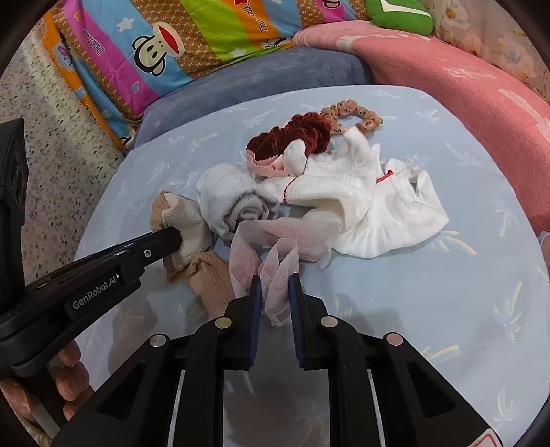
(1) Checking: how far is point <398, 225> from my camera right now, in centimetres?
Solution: 12.9 cm
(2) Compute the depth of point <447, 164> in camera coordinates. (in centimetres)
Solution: 16.2 cm
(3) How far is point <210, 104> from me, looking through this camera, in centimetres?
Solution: 43.2 cm
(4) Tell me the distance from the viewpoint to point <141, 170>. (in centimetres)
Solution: 31.6 cm
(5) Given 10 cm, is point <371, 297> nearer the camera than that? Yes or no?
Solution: No
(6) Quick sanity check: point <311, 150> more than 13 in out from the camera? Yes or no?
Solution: No
